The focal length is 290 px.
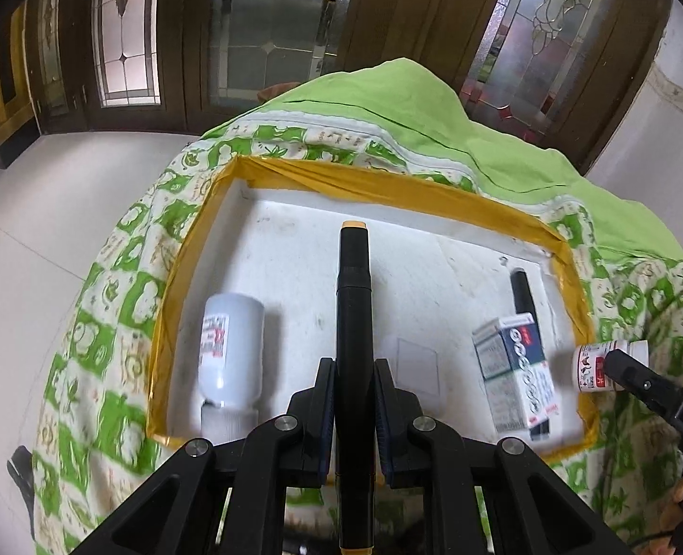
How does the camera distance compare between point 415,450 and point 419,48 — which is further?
point 419,48

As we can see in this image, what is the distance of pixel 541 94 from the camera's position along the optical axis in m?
0.660

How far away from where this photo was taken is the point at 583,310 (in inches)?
7.20

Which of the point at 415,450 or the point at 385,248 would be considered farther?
the point at 385,248

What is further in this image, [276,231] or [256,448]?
[276,231]

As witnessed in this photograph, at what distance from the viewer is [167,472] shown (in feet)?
0.168

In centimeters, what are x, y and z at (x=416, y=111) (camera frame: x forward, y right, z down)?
(25.1, 7.3, -16.7)

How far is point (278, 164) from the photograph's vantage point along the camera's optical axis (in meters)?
0.193

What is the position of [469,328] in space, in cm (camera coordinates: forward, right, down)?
(20.0, 9.5, 3.7)

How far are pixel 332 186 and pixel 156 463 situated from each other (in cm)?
21.4

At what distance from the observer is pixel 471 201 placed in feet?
0.674

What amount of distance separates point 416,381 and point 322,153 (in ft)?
0.632

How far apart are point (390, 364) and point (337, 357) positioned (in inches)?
1.67

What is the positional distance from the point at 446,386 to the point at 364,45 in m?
0.978

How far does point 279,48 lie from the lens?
2.552 ft

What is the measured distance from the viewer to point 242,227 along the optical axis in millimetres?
204

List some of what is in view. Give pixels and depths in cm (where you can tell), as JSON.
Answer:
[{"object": "white square block", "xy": [417, 364], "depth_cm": 14.4}, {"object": "black pen", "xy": [524, 296], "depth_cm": 20.9}, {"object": "floor", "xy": [38, 229]}, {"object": "white bottle", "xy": [230, 343], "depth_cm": 13.1}]

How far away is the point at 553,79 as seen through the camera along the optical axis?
1.957ft
